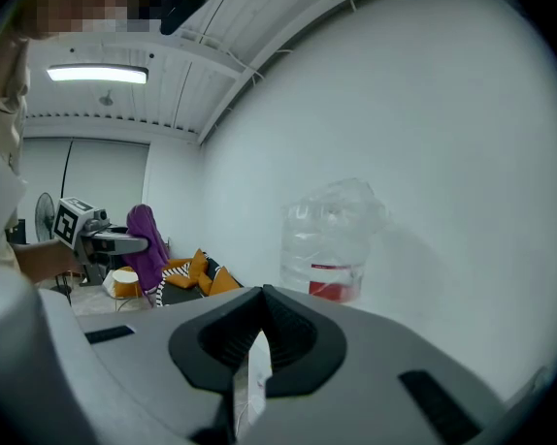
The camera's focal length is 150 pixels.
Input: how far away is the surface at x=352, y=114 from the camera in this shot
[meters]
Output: 0.57 meters
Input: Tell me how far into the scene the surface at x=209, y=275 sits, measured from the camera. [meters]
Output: 1.74 meters
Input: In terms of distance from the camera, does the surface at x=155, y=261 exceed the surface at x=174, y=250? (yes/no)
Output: No
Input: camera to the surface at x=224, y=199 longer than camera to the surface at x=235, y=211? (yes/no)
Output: Yes
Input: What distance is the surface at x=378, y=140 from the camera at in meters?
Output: 0.50 meters
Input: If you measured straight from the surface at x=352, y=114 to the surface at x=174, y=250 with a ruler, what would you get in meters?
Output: 3.12 meters
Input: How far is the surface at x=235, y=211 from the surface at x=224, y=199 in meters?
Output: 0.35 meters
